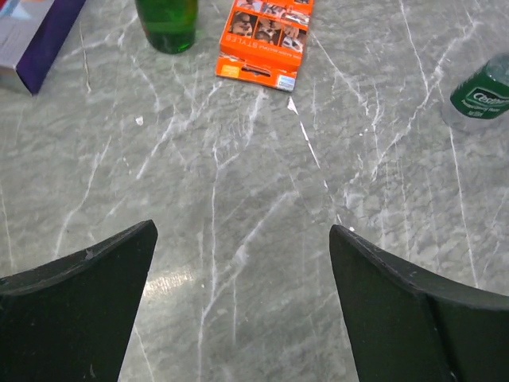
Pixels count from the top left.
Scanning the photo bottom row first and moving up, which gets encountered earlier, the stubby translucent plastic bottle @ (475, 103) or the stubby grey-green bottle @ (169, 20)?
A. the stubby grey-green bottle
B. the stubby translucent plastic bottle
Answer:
B
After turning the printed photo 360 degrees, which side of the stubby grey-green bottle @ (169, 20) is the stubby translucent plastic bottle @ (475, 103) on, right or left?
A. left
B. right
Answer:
B
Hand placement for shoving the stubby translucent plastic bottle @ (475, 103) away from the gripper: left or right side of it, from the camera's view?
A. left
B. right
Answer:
A
